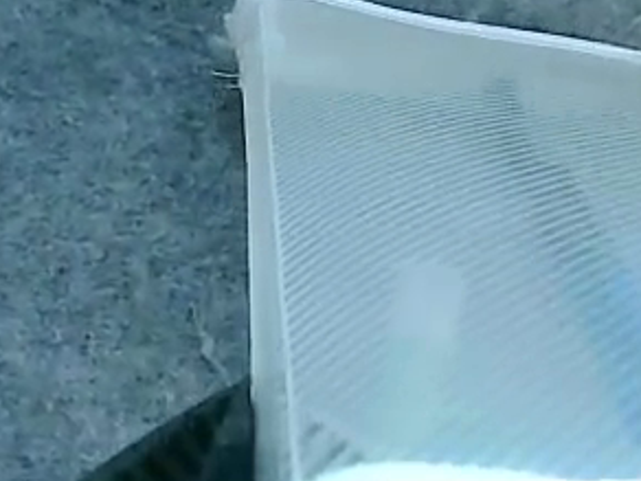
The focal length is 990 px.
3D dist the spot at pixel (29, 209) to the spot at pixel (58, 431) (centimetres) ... 6.4
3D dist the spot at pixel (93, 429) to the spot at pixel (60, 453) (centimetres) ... 1.1
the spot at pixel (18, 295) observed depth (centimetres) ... 28.1
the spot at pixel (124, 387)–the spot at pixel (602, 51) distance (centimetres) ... 16.8
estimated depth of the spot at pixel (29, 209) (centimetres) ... 28.6
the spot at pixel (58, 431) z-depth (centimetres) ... 27.5
